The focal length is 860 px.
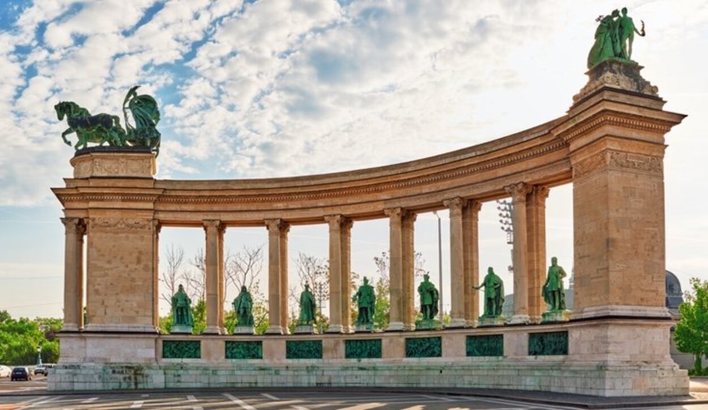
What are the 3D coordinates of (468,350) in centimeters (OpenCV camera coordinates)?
(592, 752, 4456)

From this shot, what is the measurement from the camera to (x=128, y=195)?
51.1 m

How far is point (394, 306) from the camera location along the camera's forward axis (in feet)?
160

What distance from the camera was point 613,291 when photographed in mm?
35531

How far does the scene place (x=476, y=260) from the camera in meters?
46.9

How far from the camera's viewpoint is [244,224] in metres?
53.7

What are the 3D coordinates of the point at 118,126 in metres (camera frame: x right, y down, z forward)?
(-14.62, -4.89, 53.38)

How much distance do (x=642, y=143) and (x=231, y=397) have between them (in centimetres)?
2181

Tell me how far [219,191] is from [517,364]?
21358 millimetres

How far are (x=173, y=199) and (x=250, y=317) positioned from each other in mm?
8619

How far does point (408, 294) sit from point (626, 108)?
18.1m

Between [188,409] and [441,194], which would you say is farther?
[441,194]

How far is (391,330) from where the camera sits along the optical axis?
4844 cm

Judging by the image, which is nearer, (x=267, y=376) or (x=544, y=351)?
(x=544, y=351)

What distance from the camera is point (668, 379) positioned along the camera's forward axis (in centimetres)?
3522

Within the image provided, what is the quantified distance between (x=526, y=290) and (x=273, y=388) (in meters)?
15.3

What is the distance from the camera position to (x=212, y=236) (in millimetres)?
52406

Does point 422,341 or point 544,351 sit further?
point 422,341

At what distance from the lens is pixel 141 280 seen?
50781 mm

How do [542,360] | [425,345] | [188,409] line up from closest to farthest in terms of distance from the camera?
[188,409] < [542,360] < [425,345]

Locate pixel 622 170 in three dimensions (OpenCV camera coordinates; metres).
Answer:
(11.41, -1.44, 36.47)

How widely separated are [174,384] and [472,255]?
61.1ft

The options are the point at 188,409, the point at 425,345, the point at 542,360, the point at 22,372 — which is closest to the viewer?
the point at 188,409
